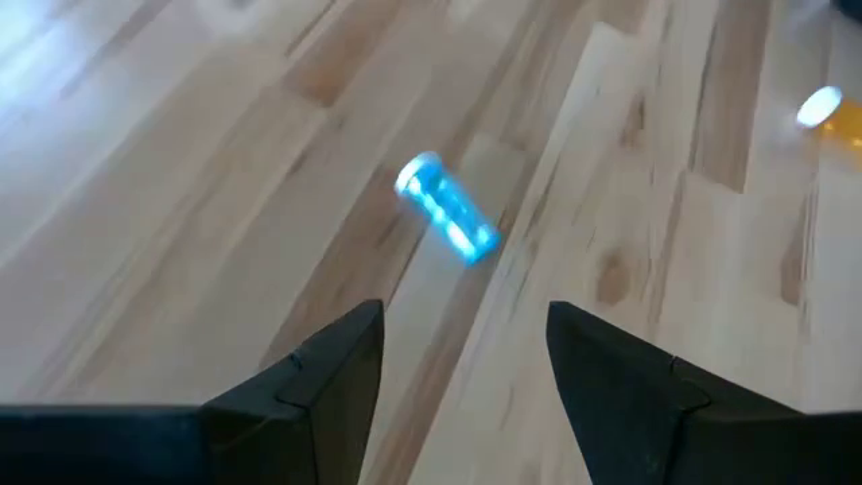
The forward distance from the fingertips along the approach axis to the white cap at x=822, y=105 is 9.0 in.
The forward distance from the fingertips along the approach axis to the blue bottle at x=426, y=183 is 5.5 in.
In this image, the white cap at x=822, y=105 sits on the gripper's right.
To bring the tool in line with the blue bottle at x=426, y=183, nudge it left.
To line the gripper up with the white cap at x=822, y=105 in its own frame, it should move 10.5 in right and 1.7 in up.
